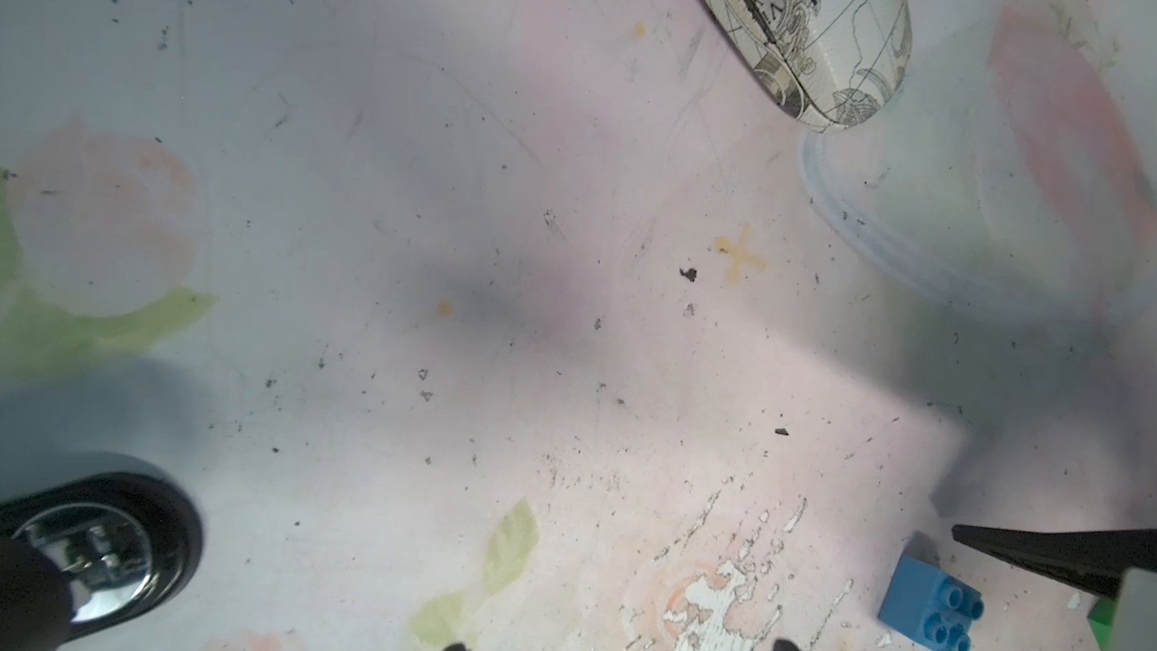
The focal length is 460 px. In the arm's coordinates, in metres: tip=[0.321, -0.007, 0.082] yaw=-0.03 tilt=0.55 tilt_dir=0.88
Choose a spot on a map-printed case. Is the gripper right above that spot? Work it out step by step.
Map-printed case: at (814, 29)
Going straight down, the gripper lands at: (549, 531)
Gap right in the image ≈ 0.081 m
Gap up in the image ≈ 0.158 m
Image right, in the arm's axes = (cos(yaw), sin(yaw)) = (cos(-0.03), sin(-0.03)) = (1.000, -0.030)
Image up, in the arm's axes = (-sin(yaw), cos(yaw)) = (0.030, 1.000)
Move = gap right × image right + gap up × image up = 0.081 × (1.000, -0.030) + 0.158 × (0.030, 1.000) = (0.086, 0.156) m
Goal = tip + move = (0.321, -0.007) + (0.086, 0.156) = (0.407, 0.149) m
Distance to move = √(0.086² + 0.156²) = 0.178 m
Lined up (within 0.02 m)? 0.178 ≥ 0.02, so no
